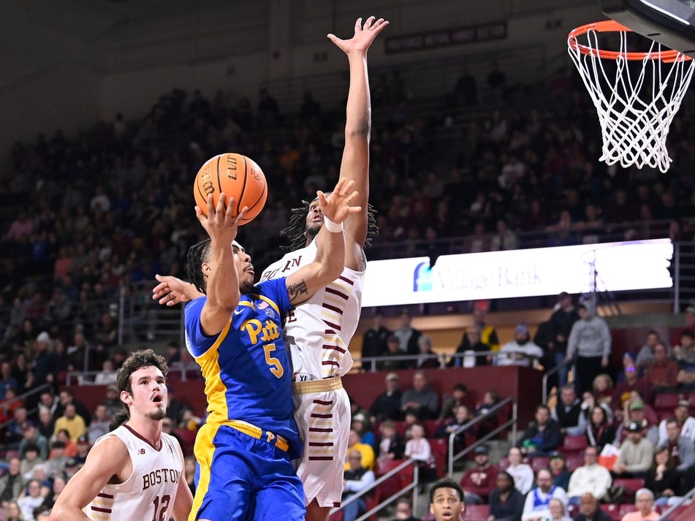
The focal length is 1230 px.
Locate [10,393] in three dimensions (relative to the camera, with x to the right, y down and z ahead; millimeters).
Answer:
(-4917, 1942, 17820)

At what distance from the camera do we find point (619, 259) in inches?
599

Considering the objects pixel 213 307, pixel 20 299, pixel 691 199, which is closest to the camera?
pixel 213 307

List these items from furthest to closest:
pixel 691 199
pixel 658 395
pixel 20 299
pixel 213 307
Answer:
1. pixel 20 299
2. pixel 691 199
3. pixel 658 395
4. pixel 213 307

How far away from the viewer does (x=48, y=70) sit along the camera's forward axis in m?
26.5

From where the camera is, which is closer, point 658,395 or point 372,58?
point 658,395

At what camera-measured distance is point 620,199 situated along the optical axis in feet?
53.8

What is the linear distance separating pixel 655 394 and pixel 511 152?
654 cm

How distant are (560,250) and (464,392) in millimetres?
2596

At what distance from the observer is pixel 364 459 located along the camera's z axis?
13395 mm

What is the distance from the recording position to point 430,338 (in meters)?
16.9

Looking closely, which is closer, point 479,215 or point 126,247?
point 479,215

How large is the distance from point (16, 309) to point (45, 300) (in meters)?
0.69

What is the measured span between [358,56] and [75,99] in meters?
22.3

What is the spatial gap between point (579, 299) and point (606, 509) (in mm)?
4228

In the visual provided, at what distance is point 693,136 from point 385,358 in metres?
5.66

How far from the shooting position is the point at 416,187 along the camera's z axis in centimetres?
1955

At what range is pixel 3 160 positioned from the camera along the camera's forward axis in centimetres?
2606

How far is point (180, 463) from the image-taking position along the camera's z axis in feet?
20.4

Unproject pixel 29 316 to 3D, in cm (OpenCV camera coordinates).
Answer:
(-518, 92, 1991)

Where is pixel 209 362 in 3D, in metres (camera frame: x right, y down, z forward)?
(-0.59, 0.43, 5.19)

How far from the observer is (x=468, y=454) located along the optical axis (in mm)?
13994

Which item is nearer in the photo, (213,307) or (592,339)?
(213,307)
